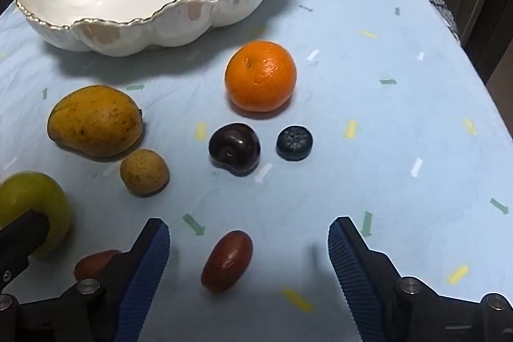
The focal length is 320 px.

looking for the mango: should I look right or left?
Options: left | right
left

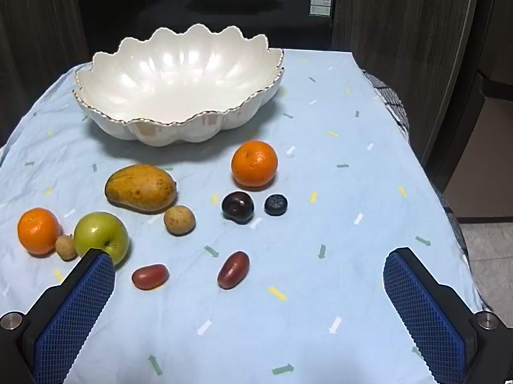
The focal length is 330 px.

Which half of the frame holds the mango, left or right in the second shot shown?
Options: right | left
left

